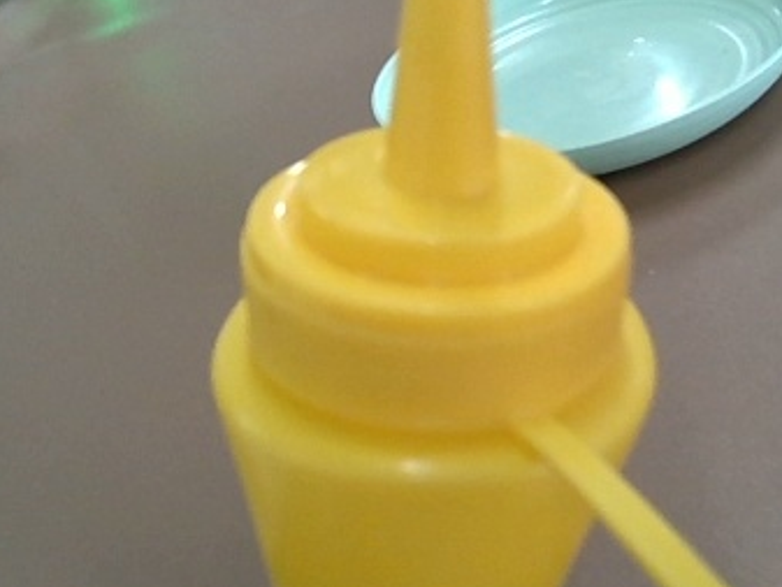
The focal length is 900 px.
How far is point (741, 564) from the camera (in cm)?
21.0
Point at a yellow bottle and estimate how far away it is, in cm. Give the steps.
Position in the image: (435, 267)
Edges: (216, 395), (627, 279)
Apparent size = √((627 - 216)² + (395 - 279)²) = 427 px
True size ≈ 3.7 cm
Depth = focal length · true size / apparent size = 900 · 3.7 / 427 = 7.8 cm
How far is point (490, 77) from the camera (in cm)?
7.5
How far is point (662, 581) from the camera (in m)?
0.074
